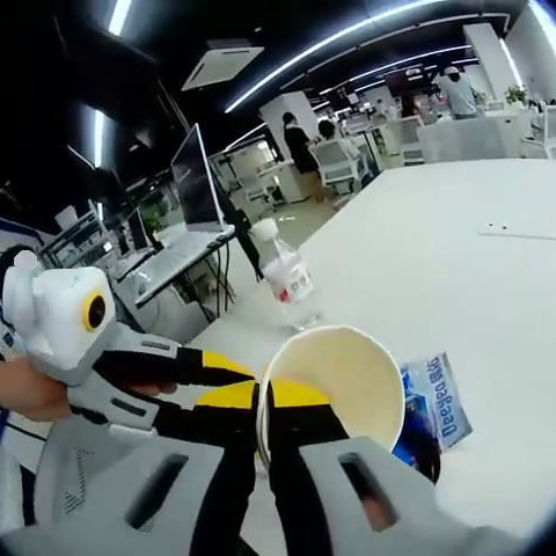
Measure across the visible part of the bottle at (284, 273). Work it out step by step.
Actual span ≈ 5.4 cm
Endpoints: (267, 283), (303, 264)
Apparent span = √((303 − 267)² + (283 − 264)²) = 41 px
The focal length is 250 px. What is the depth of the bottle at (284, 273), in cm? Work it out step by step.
Depth = focal length × actual span ÷ apparent span = 250 × 5.4 ÷ 41 = 32.9 cm
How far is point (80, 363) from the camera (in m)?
0.118
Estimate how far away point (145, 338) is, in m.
0.191
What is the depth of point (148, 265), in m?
0.676
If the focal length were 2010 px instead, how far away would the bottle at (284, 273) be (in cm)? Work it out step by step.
Depth = focal length × actual span ÷ apparent span = 2010 × 5.4 ÷ 41 = 264.7 cm
